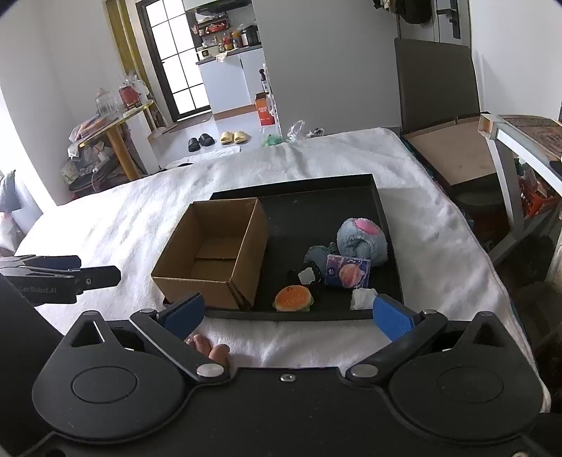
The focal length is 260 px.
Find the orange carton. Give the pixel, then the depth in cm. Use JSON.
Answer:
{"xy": [264, 111], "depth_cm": 215.9}

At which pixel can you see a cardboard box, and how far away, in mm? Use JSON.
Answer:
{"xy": [242, 259], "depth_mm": 390}

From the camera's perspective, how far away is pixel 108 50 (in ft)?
4.304

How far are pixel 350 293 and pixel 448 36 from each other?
1256mm

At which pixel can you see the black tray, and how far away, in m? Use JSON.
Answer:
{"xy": [316, 218], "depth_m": 0.556}

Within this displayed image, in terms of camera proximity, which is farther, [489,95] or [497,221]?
[489,95]

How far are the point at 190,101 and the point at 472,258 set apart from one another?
3.487 m

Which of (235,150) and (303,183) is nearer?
(303,183)

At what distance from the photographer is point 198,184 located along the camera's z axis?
800 millimetres

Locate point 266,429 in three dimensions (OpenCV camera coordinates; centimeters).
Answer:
(-0.4, 3.8, 4.0)

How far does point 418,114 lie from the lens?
792mm

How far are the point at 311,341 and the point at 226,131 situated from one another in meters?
2.166

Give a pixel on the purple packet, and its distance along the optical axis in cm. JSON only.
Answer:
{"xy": [347, 271], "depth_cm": 40.5}

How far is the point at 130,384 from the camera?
45 mm

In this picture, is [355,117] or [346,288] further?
[355,117]

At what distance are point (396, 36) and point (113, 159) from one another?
2.049 m

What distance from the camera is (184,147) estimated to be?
7.551 feet

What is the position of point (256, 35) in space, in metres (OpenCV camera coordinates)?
(-0.348, -2.160, 2.281)

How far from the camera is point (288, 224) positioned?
55.8 cm

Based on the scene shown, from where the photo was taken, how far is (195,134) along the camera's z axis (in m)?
2.510

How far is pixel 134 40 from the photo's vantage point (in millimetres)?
2200
